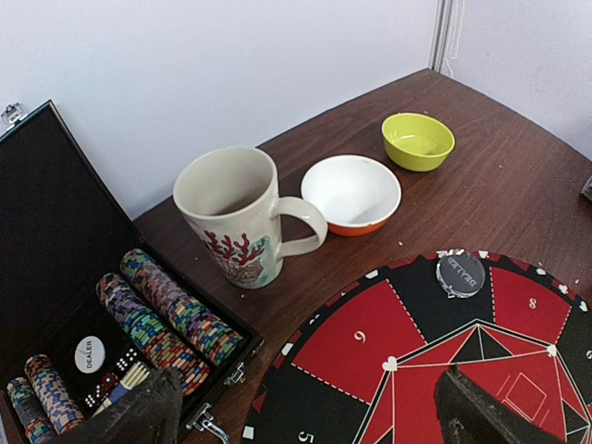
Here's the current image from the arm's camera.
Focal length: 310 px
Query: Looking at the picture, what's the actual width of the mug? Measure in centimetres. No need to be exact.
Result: approximately 8 centimeters
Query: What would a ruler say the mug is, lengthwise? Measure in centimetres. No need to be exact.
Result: approximately 13 centimeters
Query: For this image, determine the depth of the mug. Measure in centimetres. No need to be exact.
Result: approximately 24 centimeters
